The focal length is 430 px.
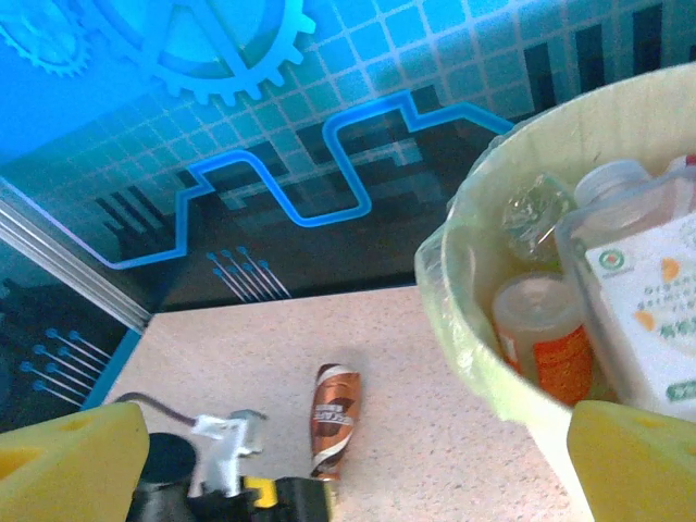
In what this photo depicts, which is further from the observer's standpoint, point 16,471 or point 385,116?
point 385,116

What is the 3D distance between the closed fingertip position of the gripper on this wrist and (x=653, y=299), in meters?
0.180

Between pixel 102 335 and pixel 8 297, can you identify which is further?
pixel 102 335

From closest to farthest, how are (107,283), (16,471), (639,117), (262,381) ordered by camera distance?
(16,471) < (639,117) < (262,381) < (107,283)

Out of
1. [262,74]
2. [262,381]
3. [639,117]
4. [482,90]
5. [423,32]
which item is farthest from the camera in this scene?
[262,381]

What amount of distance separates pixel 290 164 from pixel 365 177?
10.1 cm

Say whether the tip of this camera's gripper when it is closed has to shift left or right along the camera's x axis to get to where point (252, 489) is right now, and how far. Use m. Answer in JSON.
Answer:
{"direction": "left", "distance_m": 0.089}

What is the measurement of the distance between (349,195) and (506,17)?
27.4 cm

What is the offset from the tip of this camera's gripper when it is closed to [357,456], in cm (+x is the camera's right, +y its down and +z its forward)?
(0.8, 20.1, 43.0)

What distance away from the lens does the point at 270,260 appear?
724mm

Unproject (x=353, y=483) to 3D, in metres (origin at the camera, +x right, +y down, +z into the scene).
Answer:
(0.005, 0.259, 0.503)

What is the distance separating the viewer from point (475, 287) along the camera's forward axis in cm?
28.2

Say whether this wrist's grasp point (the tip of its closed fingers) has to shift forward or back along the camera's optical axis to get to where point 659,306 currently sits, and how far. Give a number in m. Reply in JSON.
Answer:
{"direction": "forward", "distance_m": 0.105}

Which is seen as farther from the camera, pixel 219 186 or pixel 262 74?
pixel 219 186

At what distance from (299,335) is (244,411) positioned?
276 millimetres

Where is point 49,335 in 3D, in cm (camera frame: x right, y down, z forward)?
(-59.1, 13.8, 82.9)

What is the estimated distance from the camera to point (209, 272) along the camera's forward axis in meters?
0.794

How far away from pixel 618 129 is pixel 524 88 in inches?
5.19

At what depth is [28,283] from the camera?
809 mm

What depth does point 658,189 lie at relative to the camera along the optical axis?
22.2 cm

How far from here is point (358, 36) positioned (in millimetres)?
417

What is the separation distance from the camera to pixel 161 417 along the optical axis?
72.6 cm

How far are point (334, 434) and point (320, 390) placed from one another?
0.186 feet

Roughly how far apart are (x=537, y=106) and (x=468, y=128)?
72mm

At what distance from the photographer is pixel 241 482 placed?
407 mm

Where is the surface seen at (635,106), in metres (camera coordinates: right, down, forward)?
(0.203, -0.113, 0.298)

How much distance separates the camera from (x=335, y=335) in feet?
2.198
